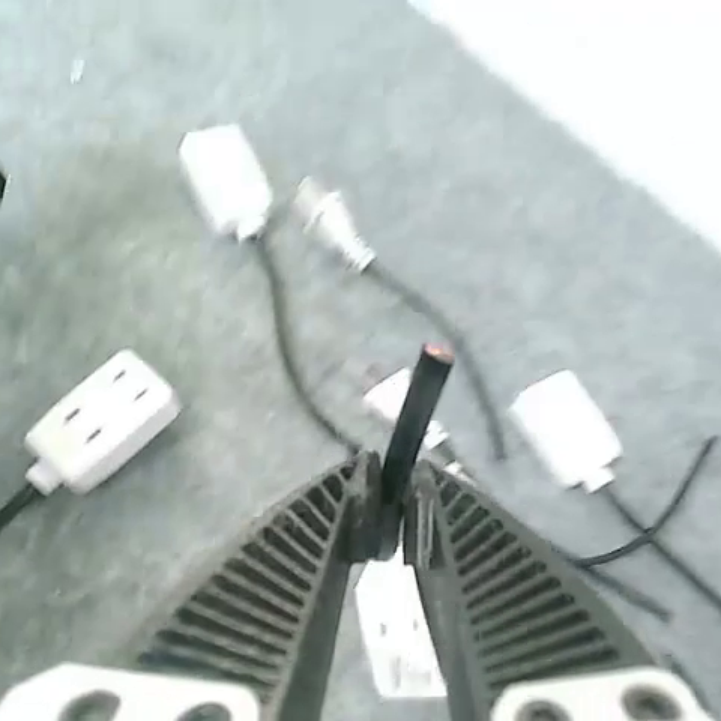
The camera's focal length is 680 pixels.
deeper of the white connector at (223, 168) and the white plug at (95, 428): white connector
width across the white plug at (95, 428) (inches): 1.5
